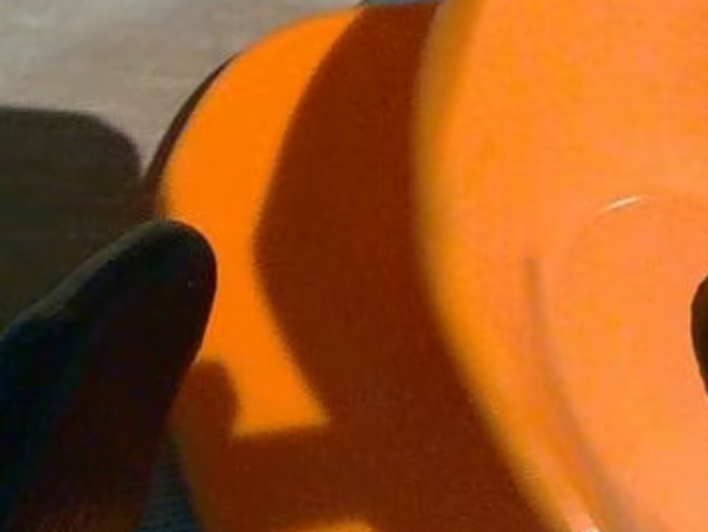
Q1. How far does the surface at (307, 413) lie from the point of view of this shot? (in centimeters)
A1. About 12.9 centimeters from the camera.

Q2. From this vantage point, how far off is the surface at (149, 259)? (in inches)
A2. 3.6 inches, roughly.

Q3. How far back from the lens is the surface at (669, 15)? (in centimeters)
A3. The camera is 17.6 centimeters from the surface at (669, 15).

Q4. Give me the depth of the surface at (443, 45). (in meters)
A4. Depth: 0.122 meters.

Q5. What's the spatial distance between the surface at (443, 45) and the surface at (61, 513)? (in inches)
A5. 3.3 inches or so.

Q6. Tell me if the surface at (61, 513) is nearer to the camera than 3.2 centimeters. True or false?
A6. False.

